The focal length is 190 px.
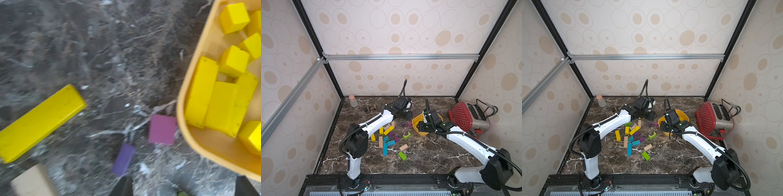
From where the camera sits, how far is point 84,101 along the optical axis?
0.258 metres

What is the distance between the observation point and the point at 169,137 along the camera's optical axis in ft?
0.750

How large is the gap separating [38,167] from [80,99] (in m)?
0.076

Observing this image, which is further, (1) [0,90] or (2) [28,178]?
(1) [0,90]

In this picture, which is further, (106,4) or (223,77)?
(106,4)

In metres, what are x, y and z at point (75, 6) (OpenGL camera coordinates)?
(-0.071, 0.118, -0.283)

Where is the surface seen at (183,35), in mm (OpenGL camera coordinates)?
(79, 89, -276)

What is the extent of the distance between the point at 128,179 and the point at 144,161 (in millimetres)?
164

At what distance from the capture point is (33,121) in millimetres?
250

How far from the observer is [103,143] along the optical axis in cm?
25.9

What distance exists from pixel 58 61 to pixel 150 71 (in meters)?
0.114

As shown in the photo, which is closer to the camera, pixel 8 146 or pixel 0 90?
pixel 8 146

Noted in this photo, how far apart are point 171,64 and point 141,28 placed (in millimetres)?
66

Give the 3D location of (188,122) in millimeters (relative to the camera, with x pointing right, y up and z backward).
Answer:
(74, -30, -241)

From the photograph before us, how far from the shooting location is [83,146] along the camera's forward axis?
0.260 meters

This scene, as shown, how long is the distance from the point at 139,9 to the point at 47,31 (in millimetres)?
122

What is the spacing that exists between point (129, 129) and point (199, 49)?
12.9cm

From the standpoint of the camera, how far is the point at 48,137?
263 mm

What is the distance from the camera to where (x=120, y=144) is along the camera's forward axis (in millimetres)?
259

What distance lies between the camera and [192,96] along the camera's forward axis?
24.6 cm

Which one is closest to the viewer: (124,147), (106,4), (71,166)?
(124,147)

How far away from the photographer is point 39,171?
0.806 ft

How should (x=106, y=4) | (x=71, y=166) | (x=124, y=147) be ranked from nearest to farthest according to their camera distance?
(x=124, y=147) < (x=71, y=166) < (x=106, y=4)
